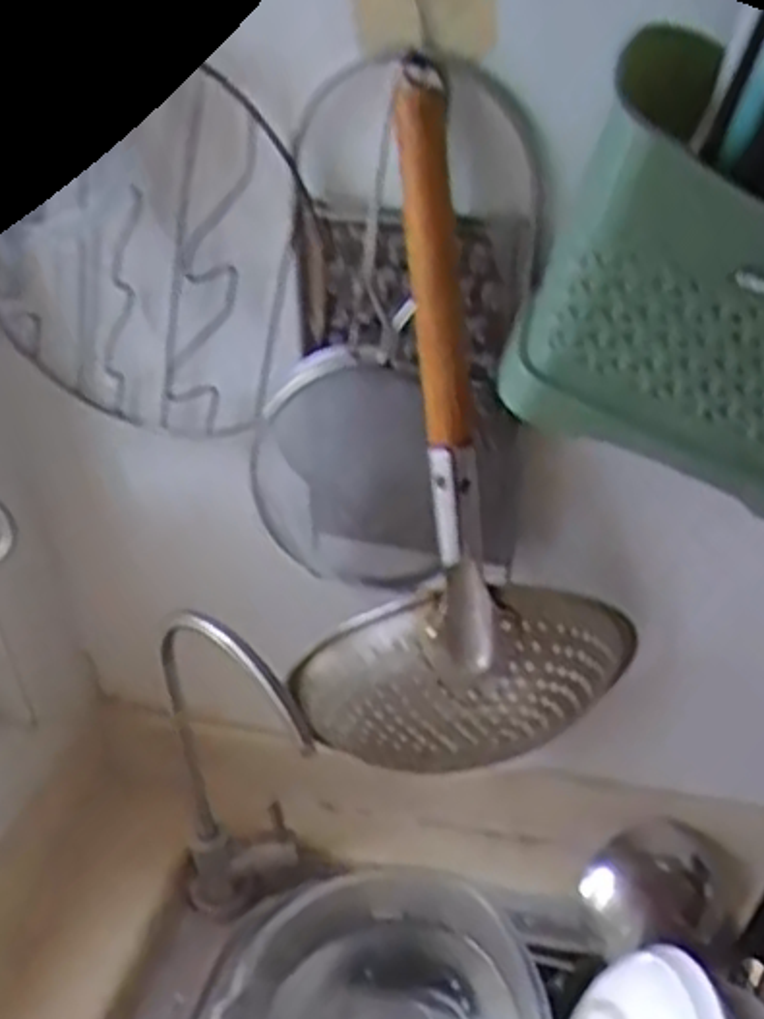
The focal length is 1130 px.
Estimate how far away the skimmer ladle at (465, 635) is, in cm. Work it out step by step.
Edge pixels: (439, 75), (322, 744)
Real span: about 32.5 cm
Span in pixels = sqrt((439 - 322)^2 + (744 - 75)^2) = 679 px
Distance = focal length * real span / span in pixels = 1130 * 32.5 / 679 = 54.1 cm
